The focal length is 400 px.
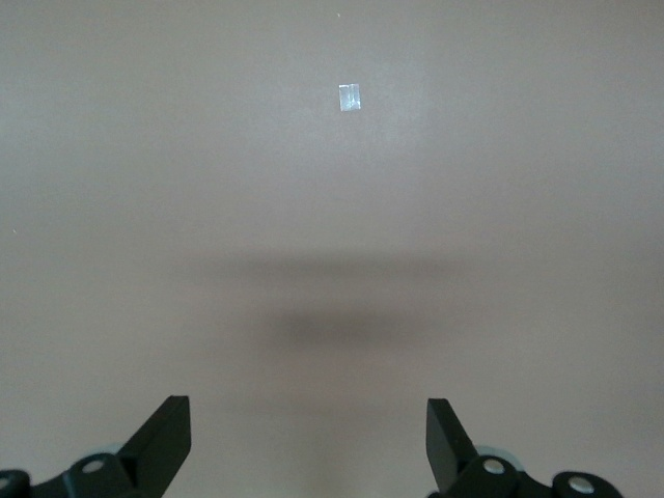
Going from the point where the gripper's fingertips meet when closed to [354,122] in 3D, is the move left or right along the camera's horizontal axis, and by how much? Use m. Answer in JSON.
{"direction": "right", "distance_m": 0.034}

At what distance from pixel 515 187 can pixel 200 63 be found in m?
0.413

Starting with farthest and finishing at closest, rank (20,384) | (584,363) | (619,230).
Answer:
(20,384) → (584,363) → (619,230)

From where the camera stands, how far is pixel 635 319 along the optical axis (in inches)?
20.89

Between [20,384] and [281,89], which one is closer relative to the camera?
[281,89]

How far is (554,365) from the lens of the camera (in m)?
0.548

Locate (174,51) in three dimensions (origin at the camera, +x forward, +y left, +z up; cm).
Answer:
(47.8, 19.2, 24.2)

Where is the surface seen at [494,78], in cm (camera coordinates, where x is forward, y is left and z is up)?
(47.1, -18.8, 20.7)

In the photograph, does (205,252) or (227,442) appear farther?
(227,442)

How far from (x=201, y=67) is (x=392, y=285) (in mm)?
360

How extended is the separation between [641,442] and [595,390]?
10.6 cm

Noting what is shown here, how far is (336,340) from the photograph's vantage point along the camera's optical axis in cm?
55.2

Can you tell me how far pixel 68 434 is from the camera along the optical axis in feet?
1.972

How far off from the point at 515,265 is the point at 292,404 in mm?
361

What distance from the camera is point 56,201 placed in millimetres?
524

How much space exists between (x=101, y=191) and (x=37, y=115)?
0.383ft

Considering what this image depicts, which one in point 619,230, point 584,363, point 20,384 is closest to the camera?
point 619,230

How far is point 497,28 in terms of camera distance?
46.0 cm

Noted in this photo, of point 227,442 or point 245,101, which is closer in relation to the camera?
point 245,101

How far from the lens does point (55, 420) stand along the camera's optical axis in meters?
0.596

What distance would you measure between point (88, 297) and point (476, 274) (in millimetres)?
527

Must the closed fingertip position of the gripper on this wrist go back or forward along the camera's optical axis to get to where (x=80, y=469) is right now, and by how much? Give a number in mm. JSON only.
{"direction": "back", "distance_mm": 62}

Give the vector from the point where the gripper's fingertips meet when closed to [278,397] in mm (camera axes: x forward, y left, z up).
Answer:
(408, 71, -144)

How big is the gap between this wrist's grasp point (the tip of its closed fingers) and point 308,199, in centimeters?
37.2

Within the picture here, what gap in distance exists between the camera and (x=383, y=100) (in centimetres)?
48.2

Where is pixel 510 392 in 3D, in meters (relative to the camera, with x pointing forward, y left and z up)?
(0.558, -0.245, -0.194)

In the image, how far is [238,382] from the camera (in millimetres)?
570
